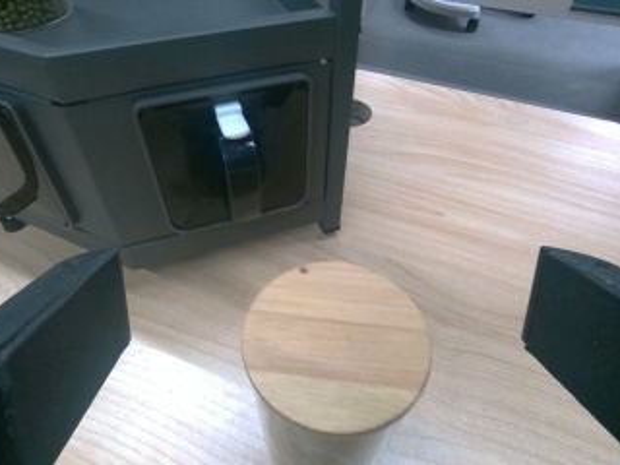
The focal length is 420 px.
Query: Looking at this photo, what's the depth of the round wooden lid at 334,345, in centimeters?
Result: 13.5
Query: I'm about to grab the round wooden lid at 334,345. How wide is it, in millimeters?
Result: 59
